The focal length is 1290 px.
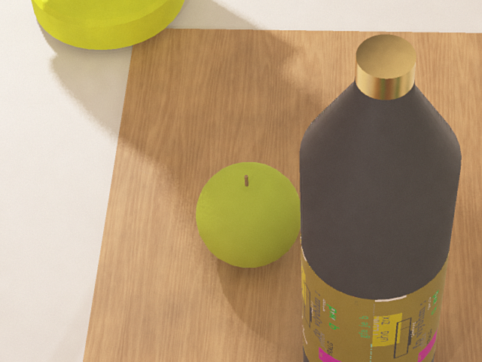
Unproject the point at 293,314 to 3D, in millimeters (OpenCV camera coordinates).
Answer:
(37, 95, 917)

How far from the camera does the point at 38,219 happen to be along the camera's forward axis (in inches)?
38.64

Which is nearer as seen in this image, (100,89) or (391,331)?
(391,331)

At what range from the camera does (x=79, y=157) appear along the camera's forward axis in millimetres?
1016

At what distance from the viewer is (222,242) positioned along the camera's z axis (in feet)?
2.96

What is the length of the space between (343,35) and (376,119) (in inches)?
17.08

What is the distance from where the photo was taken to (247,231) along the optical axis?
2.926 feet

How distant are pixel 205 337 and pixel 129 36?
0.29m

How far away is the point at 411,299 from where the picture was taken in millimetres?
747

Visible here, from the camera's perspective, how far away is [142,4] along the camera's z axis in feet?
3.49

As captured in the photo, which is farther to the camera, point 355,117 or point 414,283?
point 414,283

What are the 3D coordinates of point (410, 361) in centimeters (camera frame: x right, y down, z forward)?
(10.6, 11.3, 80.8)

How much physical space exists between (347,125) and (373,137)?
16 millimetres

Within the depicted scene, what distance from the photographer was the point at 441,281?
766 mm

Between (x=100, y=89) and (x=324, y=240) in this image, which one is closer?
(x=324, y=240)

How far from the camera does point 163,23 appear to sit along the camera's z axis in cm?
108.2

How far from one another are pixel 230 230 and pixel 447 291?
0.16 m
